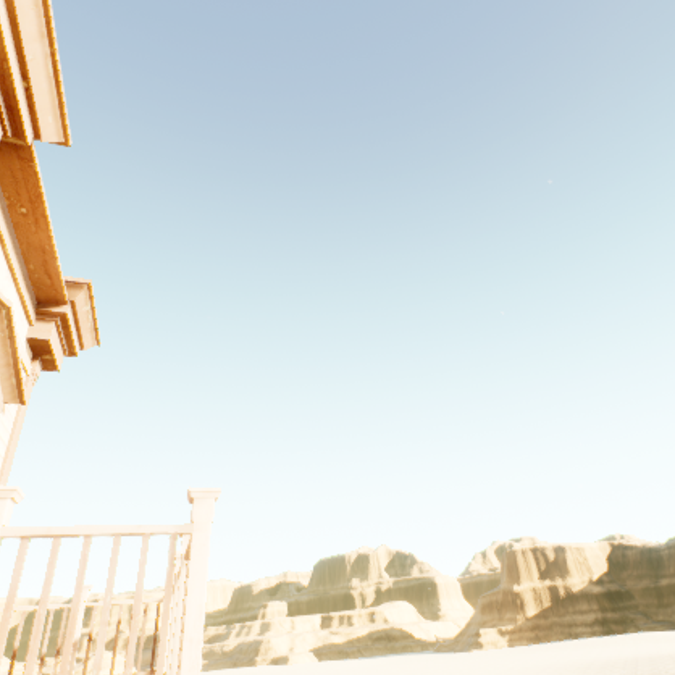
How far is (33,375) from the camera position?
6889mm

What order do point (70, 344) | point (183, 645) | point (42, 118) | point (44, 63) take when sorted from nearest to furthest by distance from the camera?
point (183, 645), point (44, 63), point (42, 118), point (70, 344)

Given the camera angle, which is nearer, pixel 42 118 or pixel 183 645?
pixel 183 645

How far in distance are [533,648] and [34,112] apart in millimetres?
85162

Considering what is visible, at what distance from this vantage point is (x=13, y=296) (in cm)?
596

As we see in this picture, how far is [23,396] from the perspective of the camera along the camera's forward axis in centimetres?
598

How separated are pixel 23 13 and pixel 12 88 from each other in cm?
54

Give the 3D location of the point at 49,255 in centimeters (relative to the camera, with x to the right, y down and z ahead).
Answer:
(-312, -89, 594)

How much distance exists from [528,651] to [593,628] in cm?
1651

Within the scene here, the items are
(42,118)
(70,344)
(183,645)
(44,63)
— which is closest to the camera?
(183,645)

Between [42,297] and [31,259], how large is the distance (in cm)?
77

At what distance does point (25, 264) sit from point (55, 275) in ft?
1.03

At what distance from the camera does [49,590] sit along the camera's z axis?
245 cm

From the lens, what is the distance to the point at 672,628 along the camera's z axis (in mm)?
72286

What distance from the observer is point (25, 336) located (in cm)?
655

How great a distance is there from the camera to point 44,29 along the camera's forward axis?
13.3ft

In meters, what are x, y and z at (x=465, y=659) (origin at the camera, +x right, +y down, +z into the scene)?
(17.36, 42.64, 67.22)

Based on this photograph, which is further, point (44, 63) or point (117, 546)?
point (44, 63)

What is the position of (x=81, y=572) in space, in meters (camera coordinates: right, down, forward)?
(-1.18, 1.10, 2.52)

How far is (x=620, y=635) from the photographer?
228 feet

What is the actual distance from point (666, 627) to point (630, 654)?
1303 inches

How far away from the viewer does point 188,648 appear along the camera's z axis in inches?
96.6
